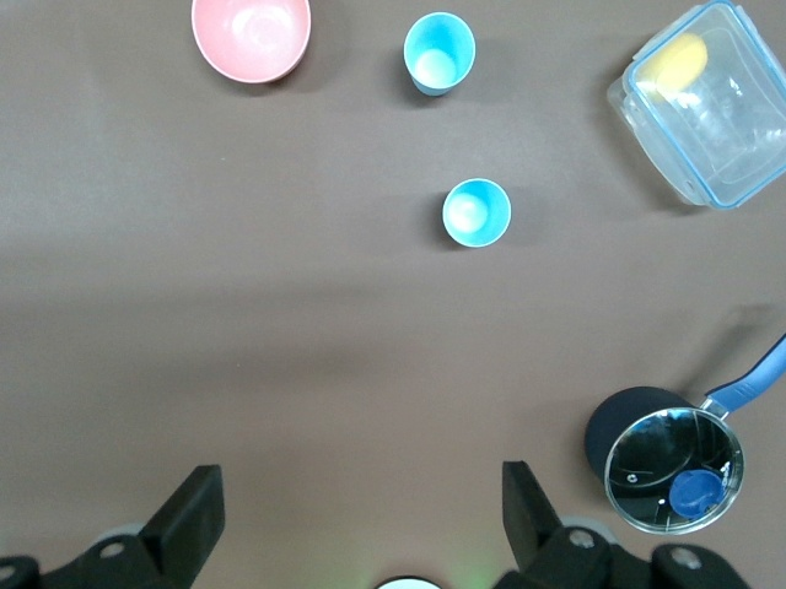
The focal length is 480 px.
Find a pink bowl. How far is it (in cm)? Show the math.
Position in the image: (252, 39)
Opposite edges: (197, 41), (307, 41)
Span in the image = 307 - 197 = 110 px
Real span ≈ 12.9 cm
Depth = focal length · real span / span in the image = 480 · 12.9 / 110 = 56.3 cm
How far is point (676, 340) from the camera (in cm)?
63.8
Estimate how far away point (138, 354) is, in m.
0.66
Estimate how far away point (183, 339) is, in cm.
65.4
